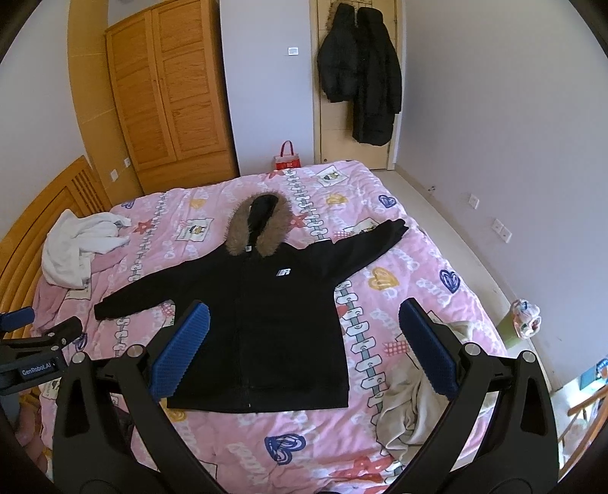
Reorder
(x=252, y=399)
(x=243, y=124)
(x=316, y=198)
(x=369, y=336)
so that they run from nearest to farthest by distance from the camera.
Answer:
(x=252, y=399), (x=369, y=336), (x=316, y=198), (x=243, y=124)

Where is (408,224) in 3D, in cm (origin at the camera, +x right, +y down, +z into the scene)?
(50.9, -6.3, 106.3)

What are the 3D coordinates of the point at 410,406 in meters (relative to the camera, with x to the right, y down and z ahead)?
(0.285, 0.452, 0.454)

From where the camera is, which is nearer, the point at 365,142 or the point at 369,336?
the point at 369,336

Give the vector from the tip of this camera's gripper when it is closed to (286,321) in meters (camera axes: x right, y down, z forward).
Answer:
(-0.058, 0.241, 0.605)

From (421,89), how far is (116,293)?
275.6cm

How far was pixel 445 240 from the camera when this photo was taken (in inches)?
67.09

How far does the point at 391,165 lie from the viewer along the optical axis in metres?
2.569

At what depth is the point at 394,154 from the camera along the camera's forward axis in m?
2.475

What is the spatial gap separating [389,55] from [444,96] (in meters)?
0.641

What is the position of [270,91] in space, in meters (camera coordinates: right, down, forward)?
(-0.308, -1.335, 1.838)

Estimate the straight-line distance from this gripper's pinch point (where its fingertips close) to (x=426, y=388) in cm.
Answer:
57.6

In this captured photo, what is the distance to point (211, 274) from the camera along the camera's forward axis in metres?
0.900

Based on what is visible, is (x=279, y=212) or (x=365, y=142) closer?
(x=279, y=212)

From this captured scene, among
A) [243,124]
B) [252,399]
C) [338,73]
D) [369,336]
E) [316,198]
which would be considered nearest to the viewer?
[252,399]

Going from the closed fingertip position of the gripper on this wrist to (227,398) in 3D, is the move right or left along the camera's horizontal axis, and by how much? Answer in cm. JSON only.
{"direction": "left", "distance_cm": 22.4}

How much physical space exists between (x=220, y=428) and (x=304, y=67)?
2.460 meters

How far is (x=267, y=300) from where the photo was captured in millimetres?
797

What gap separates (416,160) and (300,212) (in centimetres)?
167.3

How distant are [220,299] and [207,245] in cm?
35.3

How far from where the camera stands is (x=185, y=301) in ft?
2.633

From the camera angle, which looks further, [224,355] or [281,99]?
[281,99]

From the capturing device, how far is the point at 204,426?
474mm

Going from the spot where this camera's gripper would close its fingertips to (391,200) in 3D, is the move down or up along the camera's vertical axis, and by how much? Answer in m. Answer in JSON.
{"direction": "up", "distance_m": 0.239}

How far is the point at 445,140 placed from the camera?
164.1cm

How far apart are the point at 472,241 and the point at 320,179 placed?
4.392ft

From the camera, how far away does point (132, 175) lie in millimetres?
1793
